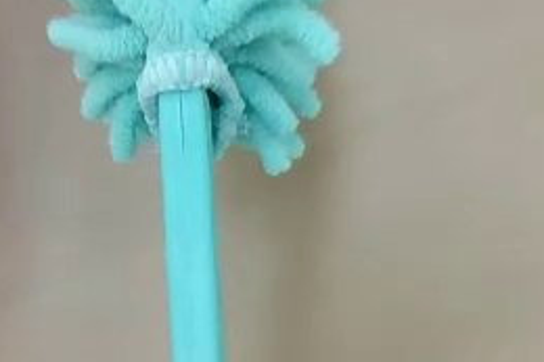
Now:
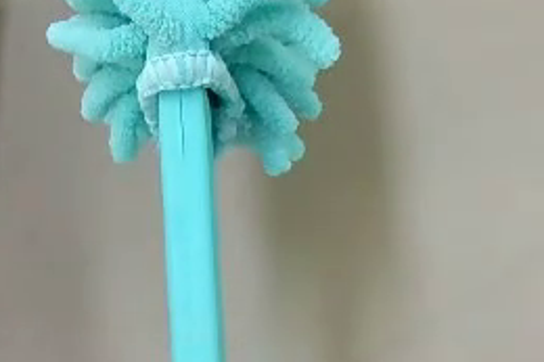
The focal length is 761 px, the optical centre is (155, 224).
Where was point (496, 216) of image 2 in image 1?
[388, 62]
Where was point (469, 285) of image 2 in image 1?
[353, 121]
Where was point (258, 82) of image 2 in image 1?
moved
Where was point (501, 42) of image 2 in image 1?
out of view
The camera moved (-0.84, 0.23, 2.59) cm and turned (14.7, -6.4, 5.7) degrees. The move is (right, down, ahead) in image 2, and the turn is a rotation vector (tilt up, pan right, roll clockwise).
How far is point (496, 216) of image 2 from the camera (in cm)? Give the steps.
In image 1: (388, 62)
Lens distortion: too large to triangulate
Depth by eye ≈ 35.8 cm
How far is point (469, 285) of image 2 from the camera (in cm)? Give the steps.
In image 1: (353, 121)
Lens distortion: too large to triangulate
Depth by eye ≈ 35.4 cm
